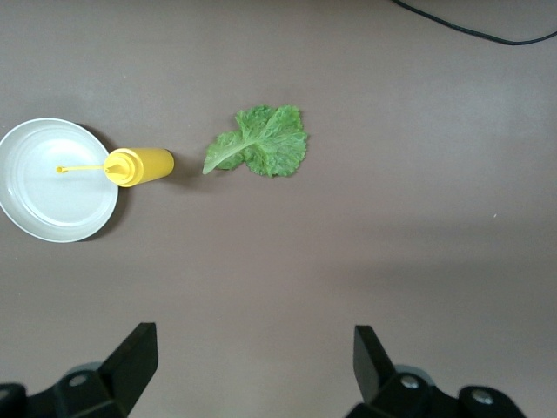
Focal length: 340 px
Operator: How far forward until the jaws are level with the green lettuce leaf @ (270,139)? Use a full sentence.
Robot: Along where the gripper points, the separation between its tips and the green lettuce leaf @ (270,139) is 37.7cm.
Operator: Tell me whether the hand should shift up or down, as the wrist camera sees it, to point at the green lettuce leaf @ (270,139). Use a full sentence.
Robot: In the wrist camera frame, the gripper points at the green lettuce leaf @ (270,139) by going up.
